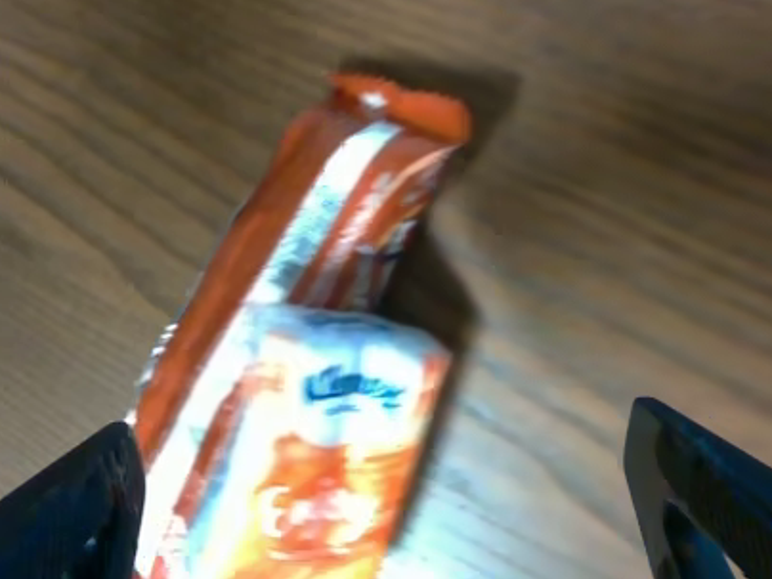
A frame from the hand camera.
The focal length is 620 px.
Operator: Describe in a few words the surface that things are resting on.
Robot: A brown wood-grain surface
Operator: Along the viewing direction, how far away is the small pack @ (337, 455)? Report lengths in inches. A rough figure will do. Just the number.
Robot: 6
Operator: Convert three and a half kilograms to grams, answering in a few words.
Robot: 3,500 grams
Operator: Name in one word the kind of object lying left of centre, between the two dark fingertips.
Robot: Packet
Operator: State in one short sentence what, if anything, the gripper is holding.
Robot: The gripper isn't holding anything.
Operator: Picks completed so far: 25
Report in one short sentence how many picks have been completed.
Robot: 25 picks have been completed so far.
